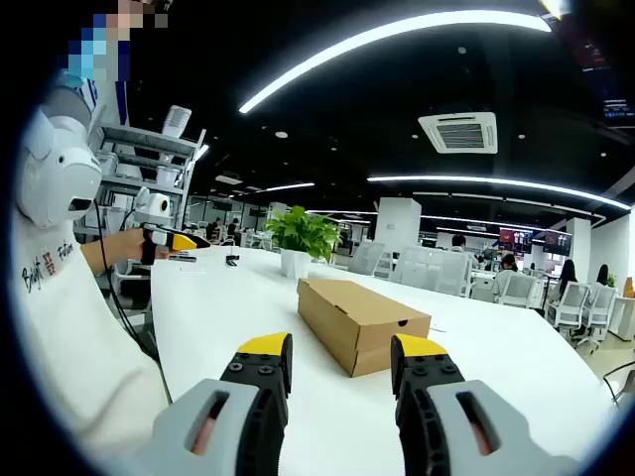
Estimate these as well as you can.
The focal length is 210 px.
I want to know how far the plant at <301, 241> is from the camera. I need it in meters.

Around 0.925 m.

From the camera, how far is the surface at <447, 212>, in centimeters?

Around 526.3 cm.

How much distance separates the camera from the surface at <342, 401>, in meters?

Around 0.211 m.

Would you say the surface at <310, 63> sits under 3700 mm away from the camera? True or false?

True.

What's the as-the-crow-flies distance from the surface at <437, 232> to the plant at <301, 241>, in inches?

Around 214.9 in.

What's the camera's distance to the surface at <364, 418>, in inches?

Around 7.0 in.

